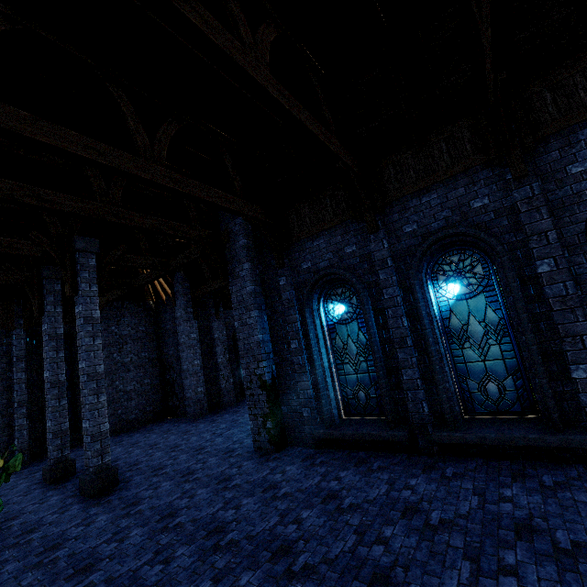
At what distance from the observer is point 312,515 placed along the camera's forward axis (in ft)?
16.8

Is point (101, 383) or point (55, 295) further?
point (55, 295)

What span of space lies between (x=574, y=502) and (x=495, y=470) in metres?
1.28

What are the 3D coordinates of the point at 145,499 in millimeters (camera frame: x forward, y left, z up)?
(6988, 3527, -4903)

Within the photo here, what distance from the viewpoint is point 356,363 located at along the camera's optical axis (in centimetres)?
803

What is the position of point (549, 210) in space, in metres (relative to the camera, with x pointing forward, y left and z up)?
(5.51, -4.81, 1.56)

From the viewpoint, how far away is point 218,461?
338 inches

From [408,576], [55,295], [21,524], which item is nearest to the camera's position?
[408,576]

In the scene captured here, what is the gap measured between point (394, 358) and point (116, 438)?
1427cm

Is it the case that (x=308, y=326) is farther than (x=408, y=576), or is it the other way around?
(x=308, y=326)

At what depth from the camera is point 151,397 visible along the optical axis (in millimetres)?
17172

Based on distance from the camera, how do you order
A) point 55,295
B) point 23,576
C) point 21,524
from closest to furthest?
point 23,576, point 21,524, point 55,295

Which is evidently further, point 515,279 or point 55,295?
point 55,295

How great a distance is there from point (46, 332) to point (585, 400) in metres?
14.6

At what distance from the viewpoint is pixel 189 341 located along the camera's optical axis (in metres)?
16.3

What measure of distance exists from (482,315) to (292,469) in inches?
224

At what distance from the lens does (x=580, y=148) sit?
17.4 feet

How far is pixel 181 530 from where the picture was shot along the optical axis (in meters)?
5.41

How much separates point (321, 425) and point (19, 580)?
6298 millimetres

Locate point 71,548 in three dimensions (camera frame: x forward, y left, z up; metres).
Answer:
(5.50, 4.17, -4.77)

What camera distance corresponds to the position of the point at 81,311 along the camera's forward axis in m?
8.57

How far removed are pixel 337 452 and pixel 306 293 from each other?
4.27 meters

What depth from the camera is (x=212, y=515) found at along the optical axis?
5711mm
